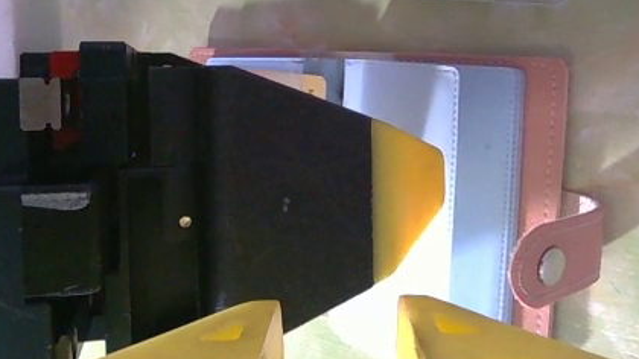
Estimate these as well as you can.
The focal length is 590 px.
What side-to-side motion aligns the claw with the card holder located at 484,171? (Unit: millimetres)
47 mm to the right
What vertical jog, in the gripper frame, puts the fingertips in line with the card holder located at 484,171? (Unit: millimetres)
28 mm down
